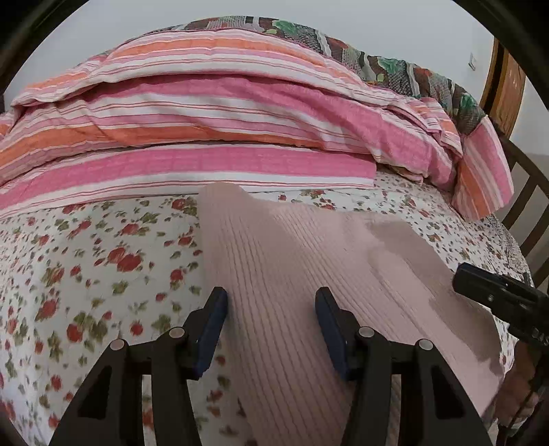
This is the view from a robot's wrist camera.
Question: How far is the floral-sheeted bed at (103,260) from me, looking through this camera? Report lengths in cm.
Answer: 15.5 cm

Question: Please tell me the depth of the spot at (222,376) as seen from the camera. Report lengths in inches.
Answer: 4.6 in

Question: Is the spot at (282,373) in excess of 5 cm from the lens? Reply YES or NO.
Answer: YES

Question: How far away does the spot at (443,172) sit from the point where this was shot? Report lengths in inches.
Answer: 15.7 in

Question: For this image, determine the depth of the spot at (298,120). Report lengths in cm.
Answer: 28.4 cm

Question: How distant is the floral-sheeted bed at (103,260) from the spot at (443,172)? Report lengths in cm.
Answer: 68.6 cm

